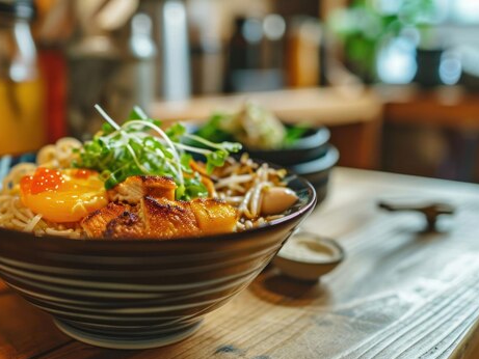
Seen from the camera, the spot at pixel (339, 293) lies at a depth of 48.0 cm.
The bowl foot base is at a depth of 39.5 cm.
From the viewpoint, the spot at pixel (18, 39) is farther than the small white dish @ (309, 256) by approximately 17.7 cm.
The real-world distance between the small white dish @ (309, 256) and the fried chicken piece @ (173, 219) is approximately 16.1 cm.
